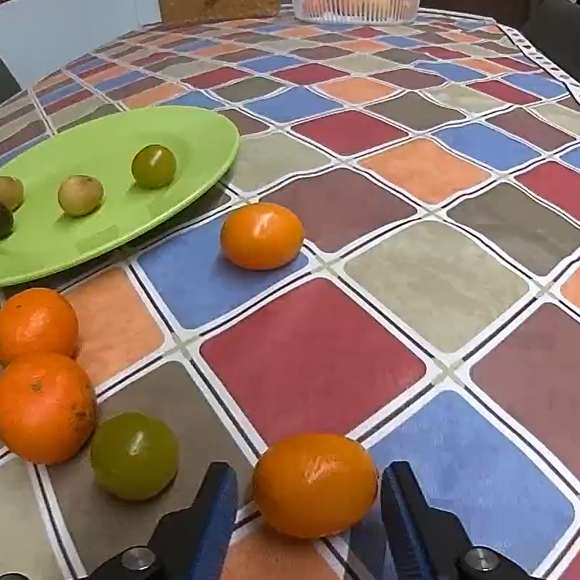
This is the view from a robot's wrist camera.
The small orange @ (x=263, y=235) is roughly 1.5 in across.
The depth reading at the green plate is 9.1 in.
